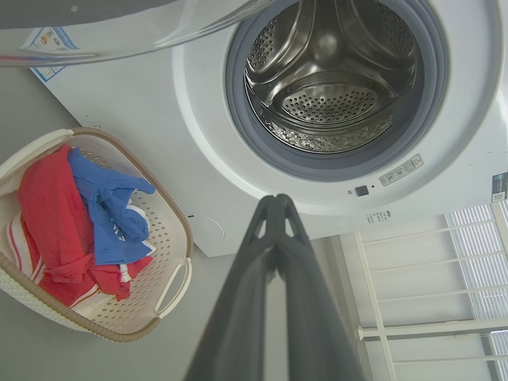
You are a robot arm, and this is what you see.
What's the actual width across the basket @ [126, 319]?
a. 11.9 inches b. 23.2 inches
a
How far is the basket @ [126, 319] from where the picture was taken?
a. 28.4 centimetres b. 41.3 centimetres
b
